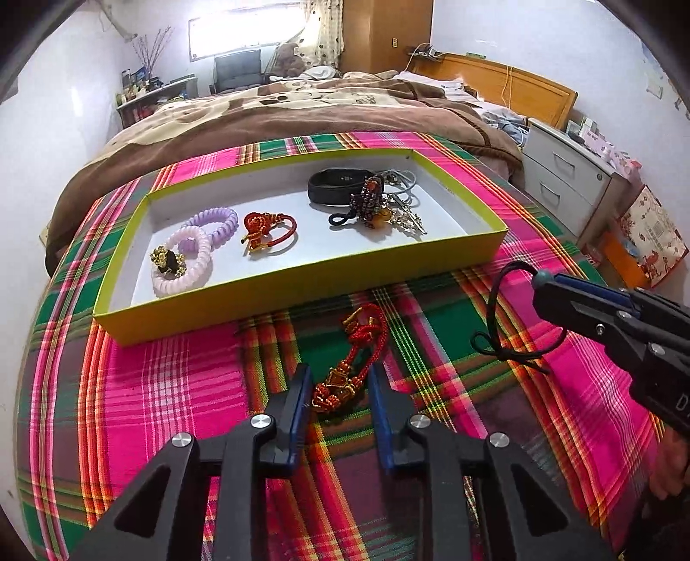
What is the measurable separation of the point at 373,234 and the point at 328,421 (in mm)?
136

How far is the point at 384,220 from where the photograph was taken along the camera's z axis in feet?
0.636

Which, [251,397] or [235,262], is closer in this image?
[251,397]

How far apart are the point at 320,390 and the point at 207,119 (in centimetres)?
92.4

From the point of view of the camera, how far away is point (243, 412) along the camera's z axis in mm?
114

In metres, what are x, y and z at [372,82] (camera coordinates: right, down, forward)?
(0.156, -1.139, 1.019)

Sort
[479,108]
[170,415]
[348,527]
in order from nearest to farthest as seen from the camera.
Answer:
[348,527]
[170,415]
[479,108]

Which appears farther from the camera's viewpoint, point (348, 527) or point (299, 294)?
point (299, 294)

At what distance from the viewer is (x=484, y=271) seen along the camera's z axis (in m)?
0.180

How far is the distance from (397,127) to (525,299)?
0.701 metres

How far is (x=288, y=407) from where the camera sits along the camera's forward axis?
87 millimetres

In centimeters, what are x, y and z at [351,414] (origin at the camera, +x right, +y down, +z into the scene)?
(0.4, 5.3, 11.7)

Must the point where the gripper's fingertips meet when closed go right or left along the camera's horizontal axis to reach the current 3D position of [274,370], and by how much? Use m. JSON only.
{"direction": "left", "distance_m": 0.034}

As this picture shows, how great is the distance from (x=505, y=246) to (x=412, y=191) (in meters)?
0.106

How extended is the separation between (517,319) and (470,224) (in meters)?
0.090

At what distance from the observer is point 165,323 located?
125 mm

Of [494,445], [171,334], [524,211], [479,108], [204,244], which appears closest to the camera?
[494,445]

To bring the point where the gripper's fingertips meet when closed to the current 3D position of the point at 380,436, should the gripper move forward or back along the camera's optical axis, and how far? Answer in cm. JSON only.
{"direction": "back", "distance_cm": 5.3}

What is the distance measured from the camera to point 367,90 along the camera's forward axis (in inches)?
36.05

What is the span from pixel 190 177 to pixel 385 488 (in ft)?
1.217

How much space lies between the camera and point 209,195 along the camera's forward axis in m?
0.213

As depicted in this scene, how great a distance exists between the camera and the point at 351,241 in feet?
0.618

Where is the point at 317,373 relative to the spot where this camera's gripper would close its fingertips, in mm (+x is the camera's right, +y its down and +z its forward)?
(-13, 1, -1)

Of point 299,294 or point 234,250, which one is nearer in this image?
point 299,294

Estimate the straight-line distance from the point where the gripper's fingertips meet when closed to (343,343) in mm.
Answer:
16

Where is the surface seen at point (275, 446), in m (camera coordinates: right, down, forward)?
(-0.020, 0.044, 0.070)

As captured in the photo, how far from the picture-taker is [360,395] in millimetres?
123
